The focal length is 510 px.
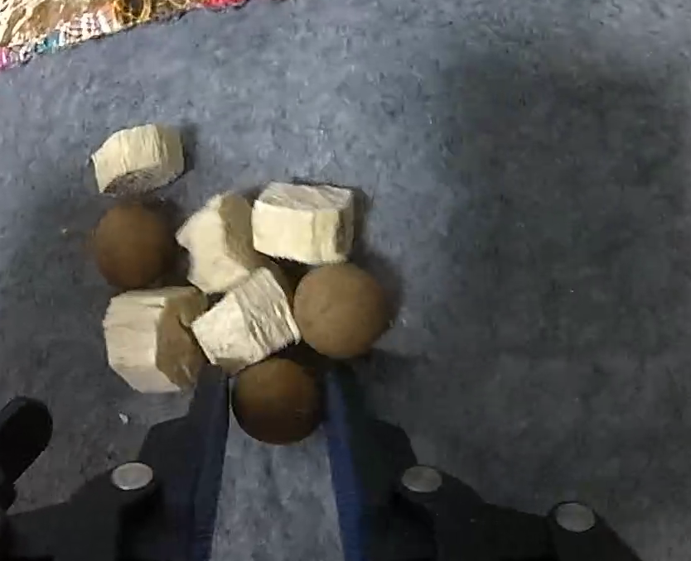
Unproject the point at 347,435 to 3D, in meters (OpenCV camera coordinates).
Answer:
(0.001, 0.030, 0.095)

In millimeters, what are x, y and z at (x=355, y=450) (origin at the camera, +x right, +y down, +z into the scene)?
(2, 31, 91)

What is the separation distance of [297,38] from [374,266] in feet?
0.24

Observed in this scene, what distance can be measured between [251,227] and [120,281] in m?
0.04

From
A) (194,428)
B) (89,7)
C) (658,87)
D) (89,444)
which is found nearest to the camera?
(194,428)

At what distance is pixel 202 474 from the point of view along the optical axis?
8.2 centimetres

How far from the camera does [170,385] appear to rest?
0.12 meters

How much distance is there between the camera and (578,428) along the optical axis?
111 millimetres

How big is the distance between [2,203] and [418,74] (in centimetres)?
15.7

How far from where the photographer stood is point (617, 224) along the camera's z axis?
0.378 feet

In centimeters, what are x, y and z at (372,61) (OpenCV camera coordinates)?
(0.9, -6.2, 13.5)

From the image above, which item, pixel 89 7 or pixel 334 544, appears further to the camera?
pixel 89 7

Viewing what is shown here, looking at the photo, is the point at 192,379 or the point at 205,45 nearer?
the point at 192,379

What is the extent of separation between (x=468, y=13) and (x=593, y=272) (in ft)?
0.26

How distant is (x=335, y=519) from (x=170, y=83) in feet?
0.47

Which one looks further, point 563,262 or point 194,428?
point 563,262

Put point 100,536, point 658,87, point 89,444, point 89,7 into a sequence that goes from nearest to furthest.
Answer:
point 100,536 < point 658,87 < point 89,444 < point 89,7

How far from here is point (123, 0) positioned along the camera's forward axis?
0.16m

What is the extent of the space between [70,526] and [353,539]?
43mm

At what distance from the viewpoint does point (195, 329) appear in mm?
122

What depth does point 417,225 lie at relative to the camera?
129mm

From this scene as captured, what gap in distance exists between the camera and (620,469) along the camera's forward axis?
10.6 cm

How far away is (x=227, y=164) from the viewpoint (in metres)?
0.14
